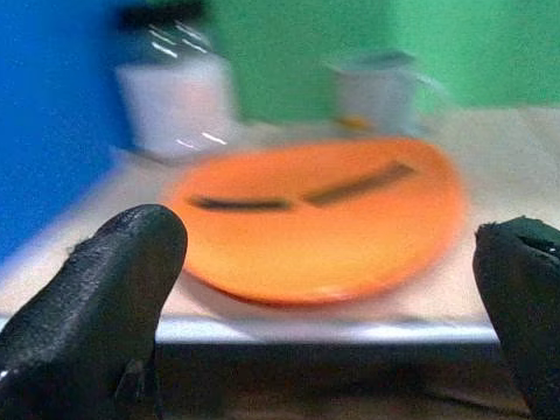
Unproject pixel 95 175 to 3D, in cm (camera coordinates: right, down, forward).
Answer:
(-18.2, -3.4, 47.1)

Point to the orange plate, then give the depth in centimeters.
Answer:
(320, 225), 34.6 centimeters

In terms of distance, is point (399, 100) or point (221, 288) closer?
point (221, 288)

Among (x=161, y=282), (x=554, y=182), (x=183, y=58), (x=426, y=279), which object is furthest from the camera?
(x=183, y=58)

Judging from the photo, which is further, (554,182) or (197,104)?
(197,104)

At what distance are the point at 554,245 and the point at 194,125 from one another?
1.463ft

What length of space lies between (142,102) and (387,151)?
24.8 cm

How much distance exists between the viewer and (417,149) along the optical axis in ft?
1.359

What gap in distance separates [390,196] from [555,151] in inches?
6.92

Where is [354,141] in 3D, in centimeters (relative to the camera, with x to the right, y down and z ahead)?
(7.1, -6.5, 45.4)

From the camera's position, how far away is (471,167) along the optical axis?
408mm

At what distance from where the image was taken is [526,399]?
3.16 inches

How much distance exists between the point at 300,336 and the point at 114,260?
0.661 ft

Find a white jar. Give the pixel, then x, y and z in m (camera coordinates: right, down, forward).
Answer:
[173,78], at (-0.105, -0.129, 0.467)

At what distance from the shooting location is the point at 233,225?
1.186 ft

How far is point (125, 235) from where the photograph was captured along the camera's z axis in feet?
0.263

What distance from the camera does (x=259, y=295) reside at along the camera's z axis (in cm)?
26.9

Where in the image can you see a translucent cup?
[377,90]

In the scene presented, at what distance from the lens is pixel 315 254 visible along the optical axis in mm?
313

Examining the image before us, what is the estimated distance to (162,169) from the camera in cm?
49.1
